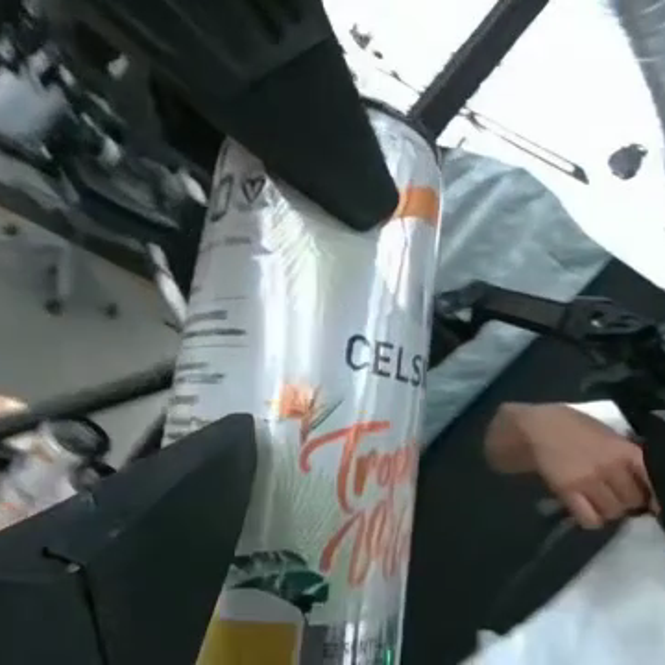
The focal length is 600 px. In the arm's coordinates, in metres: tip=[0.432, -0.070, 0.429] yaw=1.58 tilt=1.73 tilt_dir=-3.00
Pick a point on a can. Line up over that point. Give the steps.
Can: at (326, 425)
Where the gripper would land: (336, 582)
Gap right in the image ~ -0.020 m
Gap up in the image ~ 0.010 m
Image right, in the arm's axes = (cos(yaw), sin(yaw)) = (cos(1.58), sin(1.58)) = (-0.009, 1.000)
Image up, in the arm's axes = (-sin(yaw), cos(yaw)) = (-1.000, -0.009)
Move = gap right * image right + gap up * image up = -0.020 * (-0.009, 1.000) + 0.010 * (-1.000, -0.009) = (-0.010, -0.020) m
Goal = tip + move = (0.432, -0.070) + (-0.010, -0.020) = (0.422, -0.090) m
Length of the move = sqrt((-0.010)**2 + (-0.020)**2) = 0.022 m
Lined up before moving (within 0.02 m)? 0.022 >= 0.02, so no
